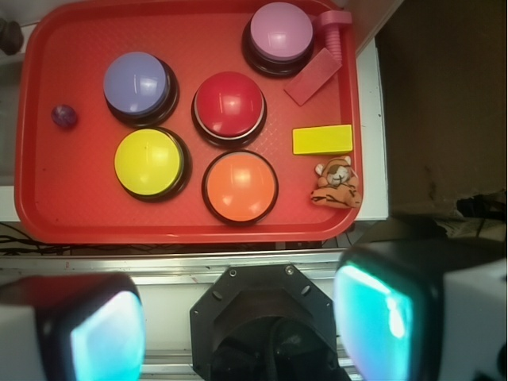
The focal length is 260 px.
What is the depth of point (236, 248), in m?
0.30
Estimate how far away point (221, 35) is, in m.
0.32
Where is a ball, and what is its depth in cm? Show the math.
Pixel: (65, 116)
Edge pixels: (52, 110), (76, 122)
Size in the image = √((76 - 52)² + (122 - 110)²) = 27 px
Actual size ≈ 2.9 cm
Depth = focal length × actual size / size in the image = 260 × 2.9 / 27 = 27.9 cm
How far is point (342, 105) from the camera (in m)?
0.31
